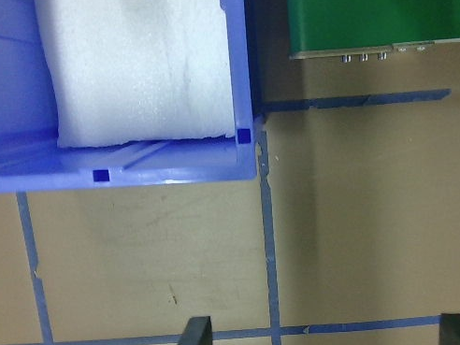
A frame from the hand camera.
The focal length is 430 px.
Sideways, where's the blue bin near (26,162) compared to the fingertips?
(A) left: 22cm
(B) right: 22cm
Answer: (A) left: 22cm
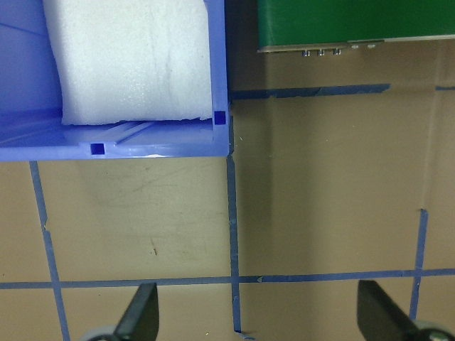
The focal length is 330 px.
Sideways, where's the blue bin near (33,134) compared to the fingertips?
(A) right: 20cm
(B) left: 20cm
Answer: (B) left: 20cm
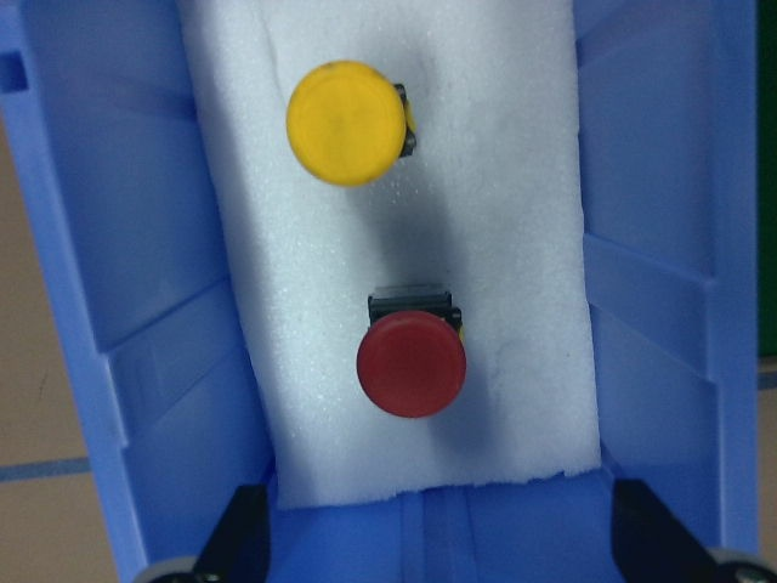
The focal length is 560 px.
Sideways, where's the blue bin near (101,112) compared to the fingertips?
(A) right: 11cm
(B) left: 11cm
Answer: (B) left: 11cm
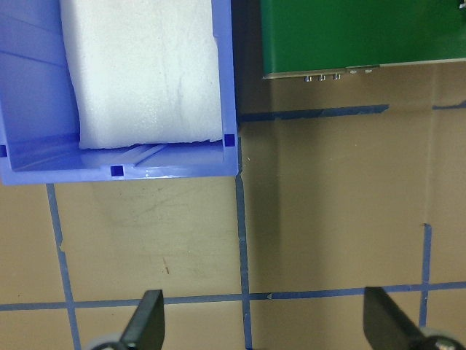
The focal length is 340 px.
Sideways, where's the blue bin near (39,122) compared to the fingertips?
(A) left: 20cm
(B) right: 20cm
Answer: (A) left: 20cm
